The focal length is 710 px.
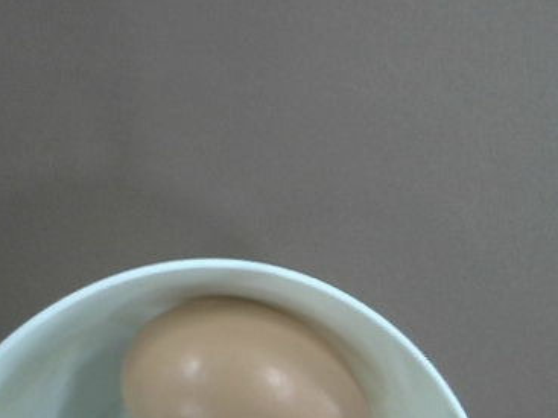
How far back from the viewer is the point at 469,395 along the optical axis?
20.5 cm

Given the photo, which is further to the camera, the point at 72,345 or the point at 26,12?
the point at 26,12

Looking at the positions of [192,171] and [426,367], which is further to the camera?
[192,171]

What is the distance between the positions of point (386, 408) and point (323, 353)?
0.076 feet

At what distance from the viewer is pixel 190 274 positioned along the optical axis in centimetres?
15.5

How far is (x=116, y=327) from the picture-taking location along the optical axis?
0.547ft

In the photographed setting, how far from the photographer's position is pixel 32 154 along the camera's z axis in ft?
0.596

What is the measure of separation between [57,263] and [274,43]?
86mm

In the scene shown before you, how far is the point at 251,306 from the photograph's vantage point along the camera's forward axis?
0.163 meters

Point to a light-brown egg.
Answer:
(245, 400)

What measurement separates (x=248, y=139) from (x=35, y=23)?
66 mm

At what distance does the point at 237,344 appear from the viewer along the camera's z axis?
15.5 centimetres

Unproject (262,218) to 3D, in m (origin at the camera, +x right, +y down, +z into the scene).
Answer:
(-0.005, 0.002, 0.195)

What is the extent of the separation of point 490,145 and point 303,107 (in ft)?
0.186

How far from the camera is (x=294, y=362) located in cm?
15.7

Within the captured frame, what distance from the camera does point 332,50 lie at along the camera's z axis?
0.204 meters

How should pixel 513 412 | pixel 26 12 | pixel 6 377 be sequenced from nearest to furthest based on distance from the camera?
pixel 6 377, pixel 26 12, pixel 513 412

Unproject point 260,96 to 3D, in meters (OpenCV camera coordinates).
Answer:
(-0.005, -0.032, 0.198)
